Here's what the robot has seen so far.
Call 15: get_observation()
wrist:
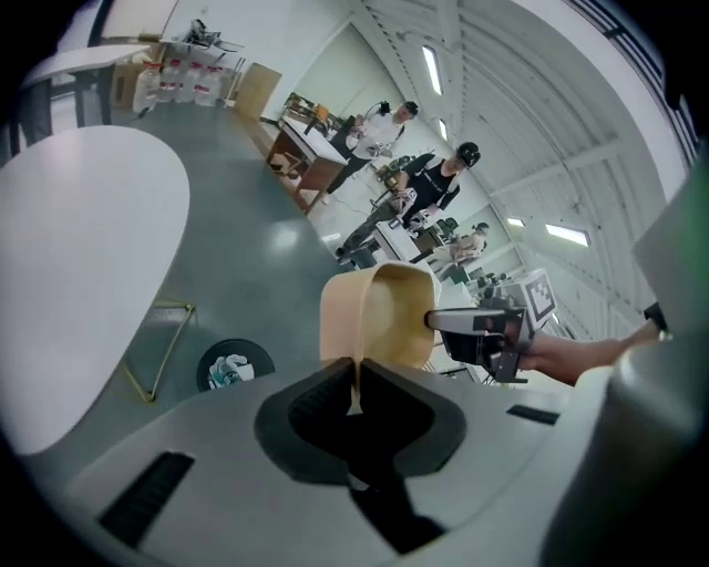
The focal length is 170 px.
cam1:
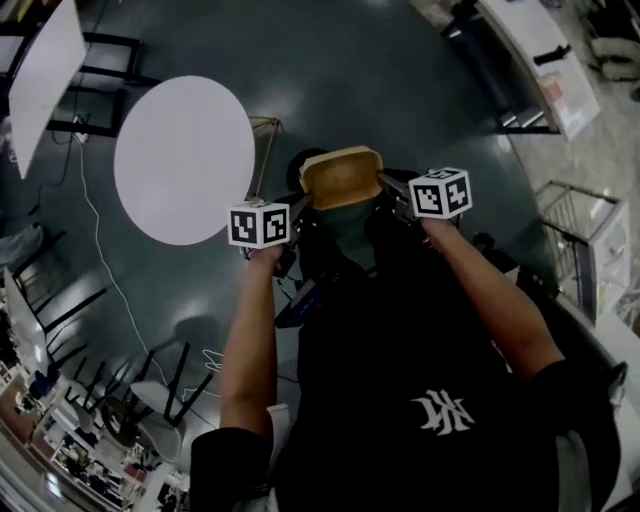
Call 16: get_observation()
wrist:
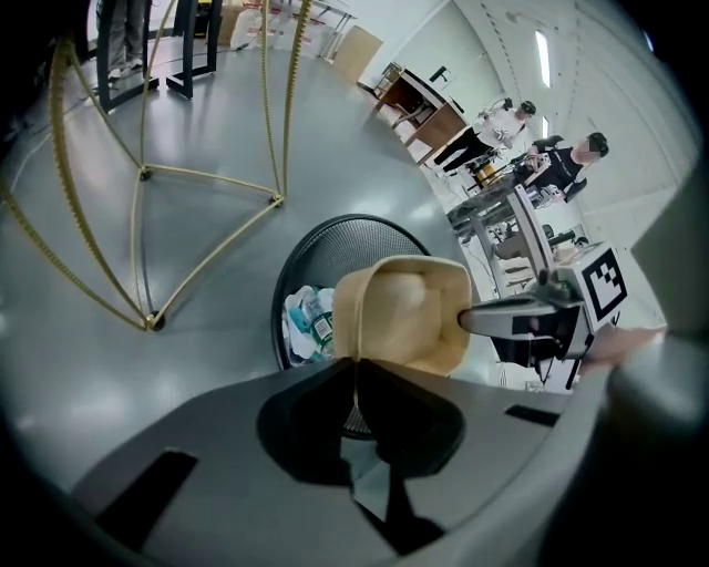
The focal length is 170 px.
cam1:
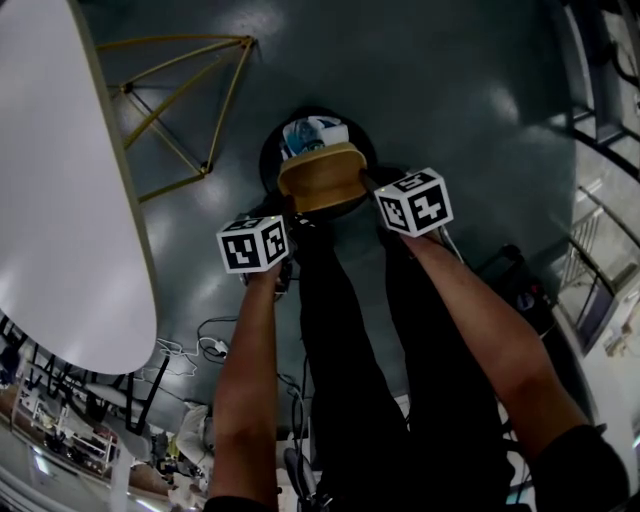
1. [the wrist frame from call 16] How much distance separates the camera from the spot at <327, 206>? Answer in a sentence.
It's 50.6 centimeters away.
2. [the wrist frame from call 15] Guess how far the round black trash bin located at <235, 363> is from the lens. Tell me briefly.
53.7 centimeters or so.
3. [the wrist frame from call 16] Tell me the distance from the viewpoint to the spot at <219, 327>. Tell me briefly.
28.2 centimeters, roughly.
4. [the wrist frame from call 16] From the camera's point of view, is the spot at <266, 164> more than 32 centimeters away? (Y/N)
Y
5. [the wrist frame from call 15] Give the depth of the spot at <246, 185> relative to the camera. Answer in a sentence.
The camera is 102.8 centimeters from the spot at <246, 185>.
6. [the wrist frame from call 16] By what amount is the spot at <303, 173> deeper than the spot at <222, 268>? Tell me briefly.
Close to 17.9 centimeters.
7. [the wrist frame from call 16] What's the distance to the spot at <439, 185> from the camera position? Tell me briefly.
198.0 centimeters or so.
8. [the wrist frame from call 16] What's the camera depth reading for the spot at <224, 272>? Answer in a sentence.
I'd say 31.7 centimeters.
